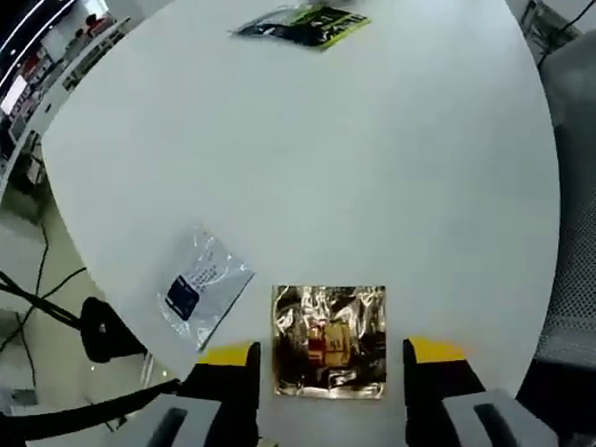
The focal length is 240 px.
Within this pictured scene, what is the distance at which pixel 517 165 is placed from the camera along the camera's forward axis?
0.13m

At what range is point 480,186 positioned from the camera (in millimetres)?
131

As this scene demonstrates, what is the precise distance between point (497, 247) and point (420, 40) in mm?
245

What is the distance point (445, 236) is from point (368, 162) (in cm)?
6.8

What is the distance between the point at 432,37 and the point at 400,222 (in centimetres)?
26.0

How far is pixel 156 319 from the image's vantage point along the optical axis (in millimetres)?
136

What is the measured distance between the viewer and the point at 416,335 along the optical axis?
110mm

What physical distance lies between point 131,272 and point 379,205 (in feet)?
0.61

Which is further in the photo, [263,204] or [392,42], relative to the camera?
[392,42]

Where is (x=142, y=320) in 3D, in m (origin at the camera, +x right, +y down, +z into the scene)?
(-0.115, 0.067, 0.138)

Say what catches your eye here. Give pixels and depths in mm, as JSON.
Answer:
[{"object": "white table", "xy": [409, 172], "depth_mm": 142}, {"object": "blue label", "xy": [182, 298], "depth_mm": 138}, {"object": "gold foil sachet", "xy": [329, 340], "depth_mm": 118}]

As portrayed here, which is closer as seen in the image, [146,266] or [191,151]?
[146,266]

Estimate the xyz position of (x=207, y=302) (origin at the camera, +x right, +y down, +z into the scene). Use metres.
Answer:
(-0.057, 0.047, 0.135)

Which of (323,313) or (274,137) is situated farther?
(274,137)

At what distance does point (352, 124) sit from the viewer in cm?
16.1

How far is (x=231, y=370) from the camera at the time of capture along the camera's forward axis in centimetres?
7.8

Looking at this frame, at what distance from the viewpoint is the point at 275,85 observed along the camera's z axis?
0.19 meters

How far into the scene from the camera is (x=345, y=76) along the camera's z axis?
0.18 metres
